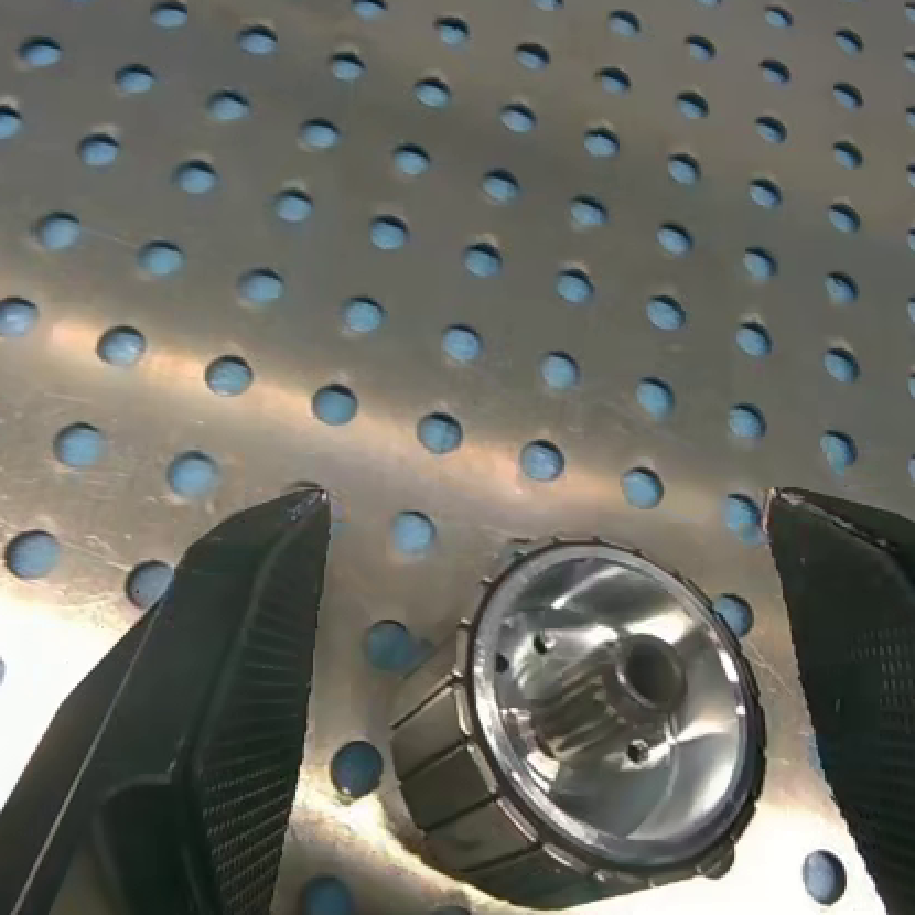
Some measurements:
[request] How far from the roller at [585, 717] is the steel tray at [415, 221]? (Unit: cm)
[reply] 10.1 cm.
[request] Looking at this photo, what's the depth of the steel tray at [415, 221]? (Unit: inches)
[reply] 6.5 in.
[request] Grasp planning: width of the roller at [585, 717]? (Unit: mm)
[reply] 46 mm.
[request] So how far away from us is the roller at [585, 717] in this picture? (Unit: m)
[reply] 0.097 m.
